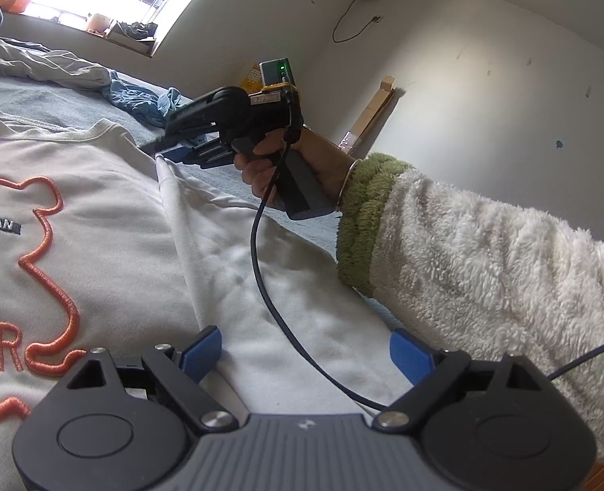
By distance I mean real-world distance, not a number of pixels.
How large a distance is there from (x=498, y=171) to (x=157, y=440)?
1.906 meters

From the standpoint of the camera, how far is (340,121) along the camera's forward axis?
6.844 feet

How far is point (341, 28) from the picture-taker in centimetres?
214.4

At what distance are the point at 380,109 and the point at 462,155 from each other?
0.662m

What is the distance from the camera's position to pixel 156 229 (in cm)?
18.5

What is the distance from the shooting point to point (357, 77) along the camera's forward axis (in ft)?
6.673

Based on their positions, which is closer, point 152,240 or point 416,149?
point 152,240

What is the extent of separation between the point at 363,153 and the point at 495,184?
2.978 ft

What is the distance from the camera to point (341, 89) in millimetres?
2101

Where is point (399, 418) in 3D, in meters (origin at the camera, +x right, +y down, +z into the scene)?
(0.023, 0.040, 0.058)

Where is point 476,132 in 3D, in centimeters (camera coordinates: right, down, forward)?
(107.8, -72.0, 153.7)

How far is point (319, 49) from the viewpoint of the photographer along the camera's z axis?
2.246 meters

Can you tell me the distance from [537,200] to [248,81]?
2.085 metres

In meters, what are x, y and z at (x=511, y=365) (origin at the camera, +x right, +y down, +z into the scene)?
(0.070, 0.039, 0.075)

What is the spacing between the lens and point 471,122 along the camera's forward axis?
155.3cm

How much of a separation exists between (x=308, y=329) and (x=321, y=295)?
5.5 centimetres

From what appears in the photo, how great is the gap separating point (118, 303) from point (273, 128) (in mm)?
220

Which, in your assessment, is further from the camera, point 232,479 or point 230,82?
point 230,82

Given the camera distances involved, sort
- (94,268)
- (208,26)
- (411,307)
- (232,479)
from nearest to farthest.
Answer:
(232,479)
(94,268)
(411,307)
(208,26)

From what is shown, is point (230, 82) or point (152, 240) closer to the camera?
point (152, 240)

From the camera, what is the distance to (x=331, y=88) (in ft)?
7.051

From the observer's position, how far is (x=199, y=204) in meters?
0.247

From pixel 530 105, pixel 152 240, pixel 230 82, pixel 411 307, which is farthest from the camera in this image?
pixel 230 82
